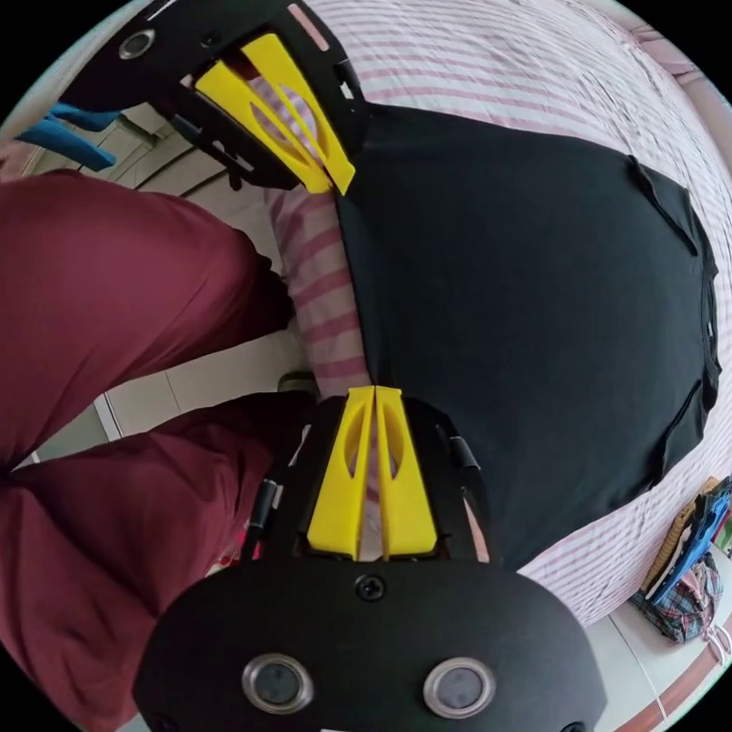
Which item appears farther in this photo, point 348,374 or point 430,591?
point 348,374

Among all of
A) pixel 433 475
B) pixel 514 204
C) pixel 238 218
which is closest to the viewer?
pixel 433 475

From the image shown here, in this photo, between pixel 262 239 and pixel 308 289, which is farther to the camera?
pixel 262 239

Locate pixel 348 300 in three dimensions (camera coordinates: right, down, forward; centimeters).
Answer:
(-1.4, -5.1, 19.4)

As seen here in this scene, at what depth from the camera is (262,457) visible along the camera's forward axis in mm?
355

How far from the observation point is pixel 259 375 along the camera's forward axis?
30.97 inches

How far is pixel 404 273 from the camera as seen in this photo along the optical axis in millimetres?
182

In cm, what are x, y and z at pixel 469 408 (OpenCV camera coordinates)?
(8.6, 3.4, 19.9)

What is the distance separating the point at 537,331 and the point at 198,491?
389 mm

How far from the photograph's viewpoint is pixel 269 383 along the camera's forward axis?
31.07 inches

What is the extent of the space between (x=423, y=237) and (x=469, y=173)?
0.239 ft

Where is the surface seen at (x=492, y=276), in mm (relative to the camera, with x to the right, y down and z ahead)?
(98, -72, 178)

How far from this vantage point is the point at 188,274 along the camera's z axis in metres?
0.225

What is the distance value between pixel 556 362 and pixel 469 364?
8.8 centimetres

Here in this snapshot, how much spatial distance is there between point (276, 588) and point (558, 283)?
26.1cm

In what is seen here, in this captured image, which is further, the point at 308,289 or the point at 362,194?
the point at 308,289

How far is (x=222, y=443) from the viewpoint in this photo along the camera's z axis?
1.032 ft

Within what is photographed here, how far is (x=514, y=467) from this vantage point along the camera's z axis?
0.678ft

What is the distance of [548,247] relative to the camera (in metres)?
0.172

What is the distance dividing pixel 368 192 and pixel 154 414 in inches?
42.57

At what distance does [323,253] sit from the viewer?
19.4 cm

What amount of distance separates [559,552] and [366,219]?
0.487 m

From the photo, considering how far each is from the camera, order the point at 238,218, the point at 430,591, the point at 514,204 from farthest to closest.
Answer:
the point at 238,218 > the point at 514,204 > the point at 430,591
